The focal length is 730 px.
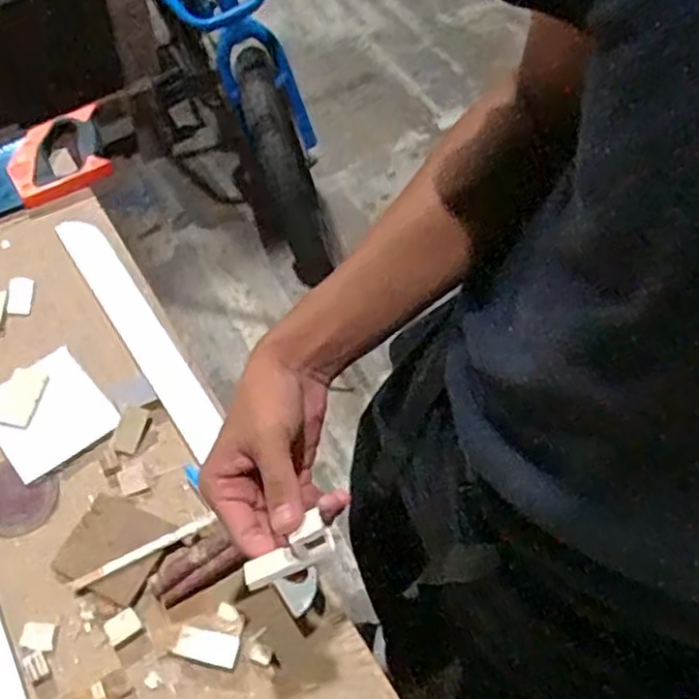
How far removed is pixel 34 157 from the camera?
0.857 m

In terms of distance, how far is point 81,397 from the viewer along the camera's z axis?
2.341 feet

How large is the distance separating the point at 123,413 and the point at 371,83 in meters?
1.588

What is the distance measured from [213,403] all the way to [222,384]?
86.7 cm

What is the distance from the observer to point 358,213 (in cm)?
191.7

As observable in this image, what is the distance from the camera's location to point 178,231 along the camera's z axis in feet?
5.990

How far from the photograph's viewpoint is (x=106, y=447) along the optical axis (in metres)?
0.693

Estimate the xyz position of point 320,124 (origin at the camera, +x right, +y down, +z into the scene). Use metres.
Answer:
(-0.089, -0.622, 2.069)

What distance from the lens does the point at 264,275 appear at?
5.904ft

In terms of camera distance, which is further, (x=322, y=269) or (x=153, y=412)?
(x=322, y=269)

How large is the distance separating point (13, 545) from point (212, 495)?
1.090 feet

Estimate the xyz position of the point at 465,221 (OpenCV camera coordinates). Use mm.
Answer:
(69, -78, 470)

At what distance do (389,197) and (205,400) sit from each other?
1.279 m

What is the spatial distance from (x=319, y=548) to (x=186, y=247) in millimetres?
1520

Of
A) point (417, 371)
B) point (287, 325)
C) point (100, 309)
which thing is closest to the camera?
point (287, 325)

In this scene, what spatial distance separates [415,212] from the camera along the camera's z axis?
47.4cm

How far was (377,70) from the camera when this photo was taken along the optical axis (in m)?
2.099

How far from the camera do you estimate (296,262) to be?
6.046 feet

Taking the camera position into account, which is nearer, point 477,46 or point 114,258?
point 114,258

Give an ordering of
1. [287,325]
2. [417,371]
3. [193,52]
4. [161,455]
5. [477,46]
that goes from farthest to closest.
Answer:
[477,46] > [193,52] > [161,455] > [417,371] > [287,325]

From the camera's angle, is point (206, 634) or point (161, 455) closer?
point (206, 634)

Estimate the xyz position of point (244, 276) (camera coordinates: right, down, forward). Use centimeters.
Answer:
(-27.0, -18.3, 182.9)

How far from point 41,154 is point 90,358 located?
284 millimetres
